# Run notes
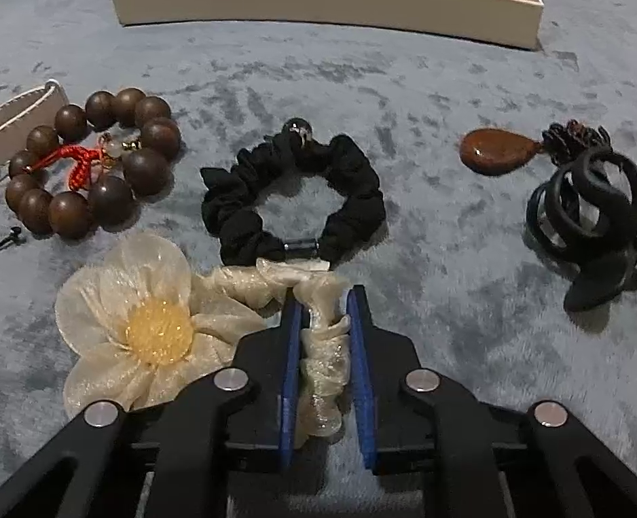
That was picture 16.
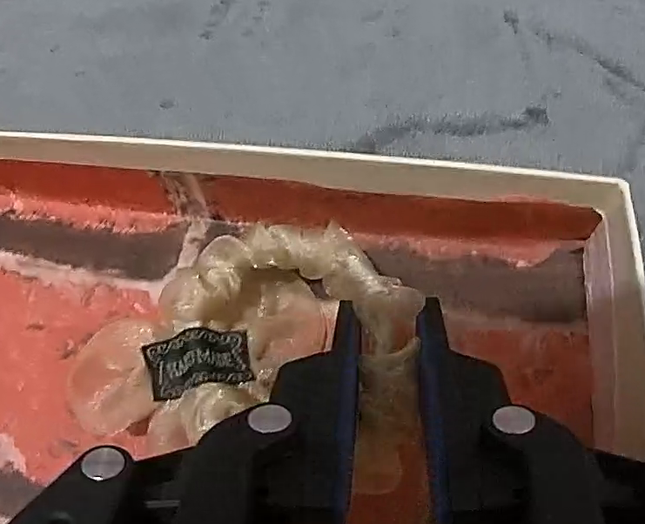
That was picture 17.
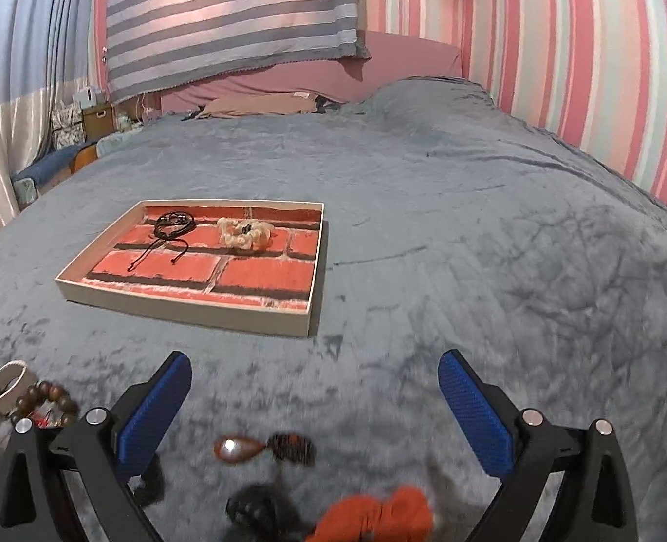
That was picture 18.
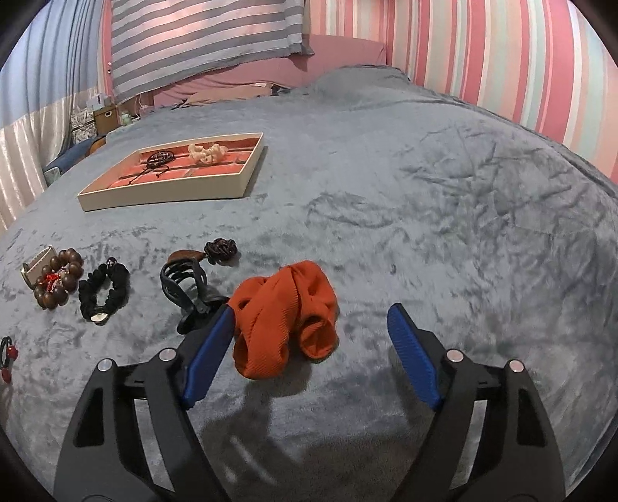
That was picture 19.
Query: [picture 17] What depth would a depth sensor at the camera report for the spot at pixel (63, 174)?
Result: about 0.154 meters
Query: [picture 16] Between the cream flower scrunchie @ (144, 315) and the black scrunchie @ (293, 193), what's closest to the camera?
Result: the cream flower scrunchie
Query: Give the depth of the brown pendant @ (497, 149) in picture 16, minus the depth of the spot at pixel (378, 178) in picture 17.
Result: 0.039 meters
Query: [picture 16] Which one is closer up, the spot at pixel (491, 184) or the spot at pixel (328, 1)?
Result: the spot at pixel (491, 184)
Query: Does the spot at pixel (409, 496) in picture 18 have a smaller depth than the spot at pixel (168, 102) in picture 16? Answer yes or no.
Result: yes
